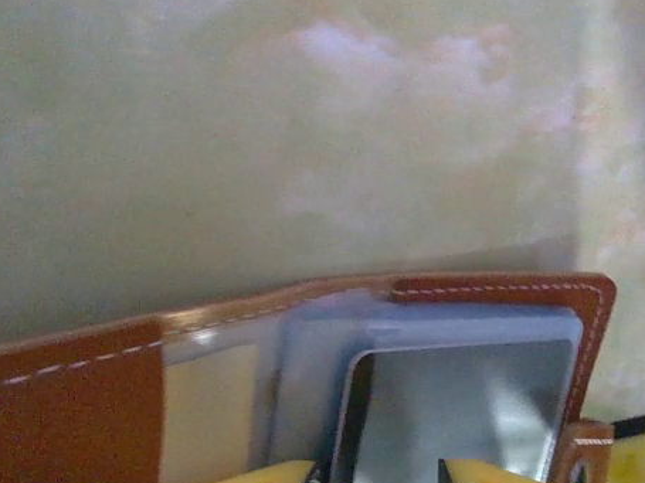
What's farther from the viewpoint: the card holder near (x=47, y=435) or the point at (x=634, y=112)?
Probably the point at (x=634, y=112).
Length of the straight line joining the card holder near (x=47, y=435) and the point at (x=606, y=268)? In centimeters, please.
They're about 12.7 cm apart.
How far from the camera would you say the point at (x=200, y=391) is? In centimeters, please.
The depth is 7.8 cm.
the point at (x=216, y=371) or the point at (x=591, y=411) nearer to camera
The point at (x=216, y=371) is nearer the lens.
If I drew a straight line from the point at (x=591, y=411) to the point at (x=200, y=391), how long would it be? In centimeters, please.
Close to 13.1 cm.
